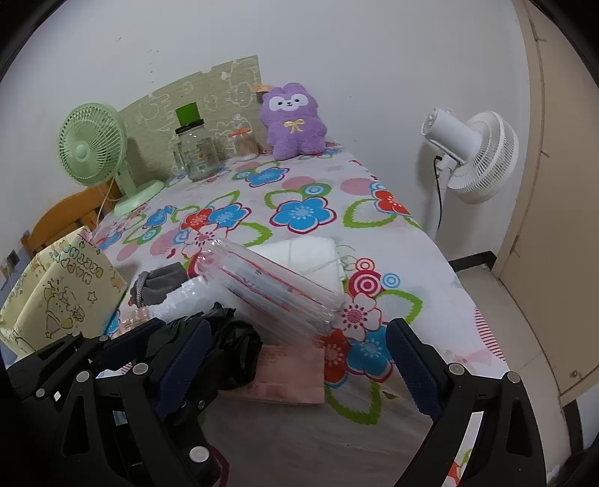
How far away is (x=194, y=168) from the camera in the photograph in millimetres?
474

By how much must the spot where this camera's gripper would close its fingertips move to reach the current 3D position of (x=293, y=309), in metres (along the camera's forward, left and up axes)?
(0.007, 0.003, 0.005)

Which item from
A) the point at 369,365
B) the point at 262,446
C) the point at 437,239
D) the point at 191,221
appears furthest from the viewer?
the point at 437,239

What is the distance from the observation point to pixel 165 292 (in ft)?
0.573

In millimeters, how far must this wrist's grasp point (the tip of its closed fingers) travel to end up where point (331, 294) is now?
26

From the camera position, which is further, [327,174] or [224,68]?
[224,68]

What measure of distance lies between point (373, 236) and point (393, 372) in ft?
0.461

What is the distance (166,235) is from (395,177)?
26.85 inches

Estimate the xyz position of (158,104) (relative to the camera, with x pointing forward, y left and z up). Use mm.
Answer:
(465, 398, 438)

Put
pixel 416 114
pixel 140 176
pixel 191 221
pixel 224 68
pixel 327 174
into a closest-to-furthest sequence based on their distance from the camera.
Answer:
pixel 191 221
pixel 327 174
pixel 224 68
pixel 416 114
pixel 140 176

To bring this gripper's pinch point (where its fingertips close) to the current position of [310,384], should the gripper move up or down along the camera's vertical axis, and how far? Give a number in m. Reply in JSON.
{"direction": "down", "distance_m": 0.040}

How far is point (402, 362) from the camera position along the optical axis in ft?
0.295

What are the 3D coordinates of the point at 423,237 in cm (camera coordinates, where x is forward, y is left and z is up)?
(21.3, -13.1, 2.0)

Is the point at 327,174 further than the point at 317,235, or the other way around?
the point at 327,174

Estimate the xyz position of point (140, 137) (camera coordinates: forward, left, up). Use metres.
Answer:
(0.514, 0.480, 0.366)

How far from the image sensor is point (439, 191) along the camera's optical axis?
53.8cm

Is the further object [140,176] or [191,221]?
[140,176]

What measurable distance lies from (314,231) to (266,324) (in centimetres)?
13.6

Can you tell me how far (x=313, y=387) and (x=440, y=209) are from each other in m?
0.648

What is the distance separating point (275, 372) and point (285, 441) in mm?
45

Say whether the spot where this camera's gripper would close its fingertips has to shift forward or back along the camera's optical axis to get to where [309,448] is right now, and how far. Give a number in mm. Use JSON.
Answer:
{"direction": "back", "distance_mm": 32}

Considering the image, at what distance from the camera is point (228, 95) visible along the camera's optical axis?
491 mm

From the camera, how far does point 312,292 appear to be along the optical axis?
139 millimetres

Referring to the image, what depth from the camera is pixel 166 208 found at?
1.347 feet

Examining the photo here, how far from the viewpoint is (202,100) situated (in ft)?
1.603

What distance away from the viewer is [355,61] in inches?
17.54

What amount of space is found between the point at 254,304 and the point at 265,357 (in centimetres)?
3.6
